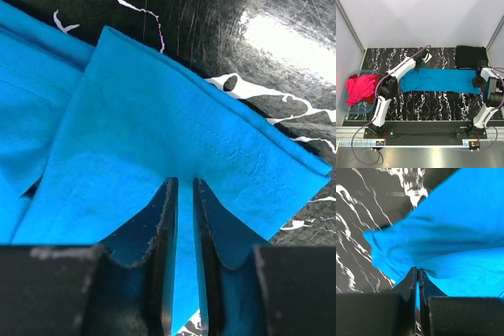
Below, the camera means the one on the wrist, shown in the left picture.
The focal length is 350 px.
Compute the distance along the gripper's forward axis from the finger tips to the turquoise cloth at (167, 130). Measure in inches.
0.6 in

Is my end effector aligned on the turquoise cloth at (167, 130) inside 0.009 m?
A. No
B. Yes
A

